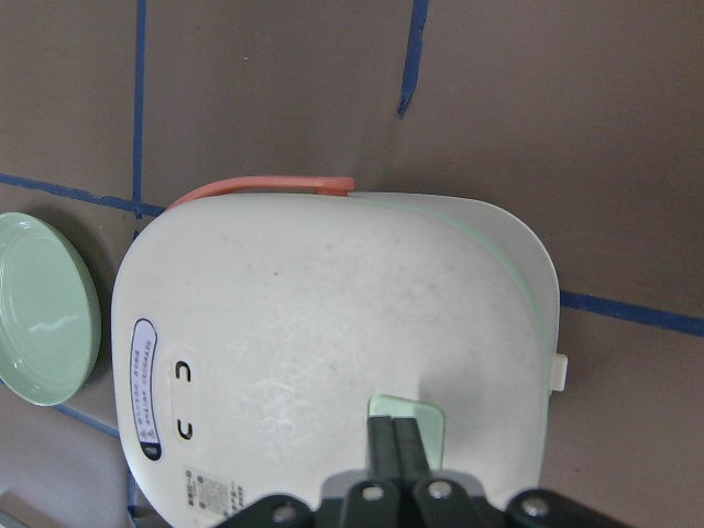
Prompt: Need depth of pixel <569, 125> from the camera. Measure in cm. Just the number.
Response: 29.8

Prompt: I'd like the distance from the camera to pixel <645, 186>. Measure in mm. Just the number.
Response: 286

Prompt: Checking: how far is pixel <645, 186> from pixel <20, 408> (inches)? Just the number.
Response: 26.4

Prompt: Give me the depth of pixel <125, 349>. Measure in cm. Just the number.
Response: 21.7

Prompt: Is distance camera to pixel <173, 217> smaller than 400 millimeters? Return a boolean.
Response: true

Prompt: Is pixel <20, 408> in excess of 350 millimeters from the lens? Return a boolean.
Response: true

